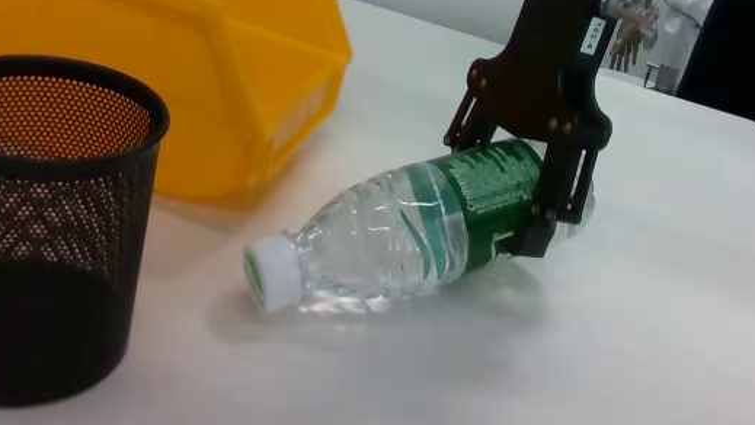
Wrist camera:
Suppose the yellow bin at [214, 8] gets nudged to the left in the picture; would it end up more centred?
No
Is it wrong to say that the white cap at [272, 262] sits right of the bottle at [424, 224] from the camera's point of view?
Yes
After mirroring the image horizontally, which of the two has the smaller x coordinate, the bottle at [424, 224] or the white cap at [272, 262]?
The bottle
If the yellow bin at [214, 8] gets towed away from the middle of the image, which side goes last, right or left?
Right
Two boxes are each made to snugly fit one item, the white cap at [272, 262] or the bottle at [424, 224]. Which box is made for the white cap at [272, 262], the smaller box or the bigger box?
The smaller box
